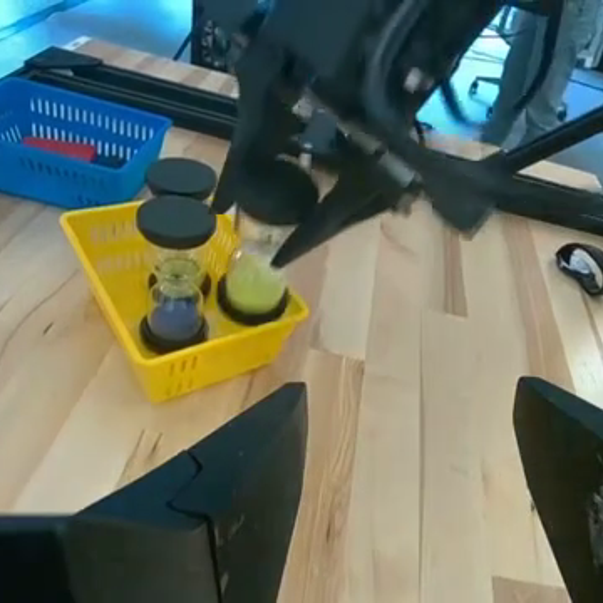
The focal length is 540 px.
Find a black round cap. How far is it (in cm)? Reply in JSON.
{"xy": [176, 220], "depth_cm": 32.2}
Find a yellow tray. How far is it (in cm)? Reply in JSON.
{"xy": [114, 252], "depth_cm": 39.6}
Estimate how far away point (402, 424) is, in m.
0.38
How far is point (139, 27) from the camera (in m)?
3.04
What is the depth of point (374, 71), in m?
0.22
